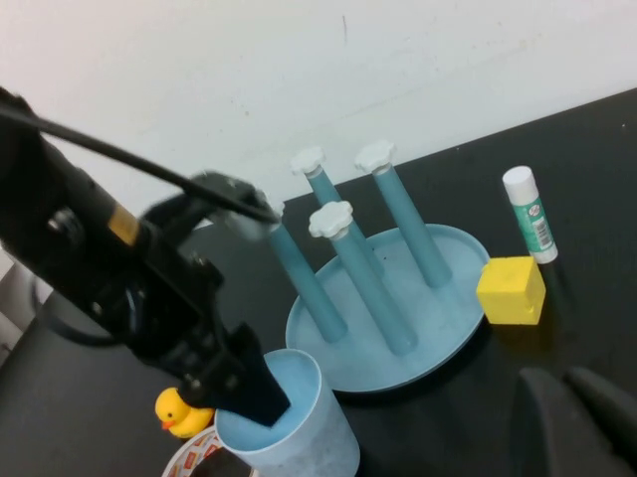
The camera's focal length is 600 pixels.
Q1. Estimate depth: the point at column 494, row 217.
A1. 47.6 centimeters

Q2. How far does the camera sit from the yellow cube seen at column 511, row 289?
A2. 37.1 centimeters

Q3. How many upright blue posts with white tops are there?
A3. Four

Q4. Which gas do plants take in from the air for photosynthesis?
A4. Carbon dioxide

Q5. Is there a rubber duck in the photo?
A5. Yes, there is

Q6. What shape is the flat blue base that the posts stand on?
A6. Round

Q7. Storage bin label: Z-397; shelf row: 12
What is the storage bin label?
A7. Z-397

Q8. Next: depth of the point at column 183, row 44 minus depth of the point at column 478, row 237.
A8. 13.9 centimeters

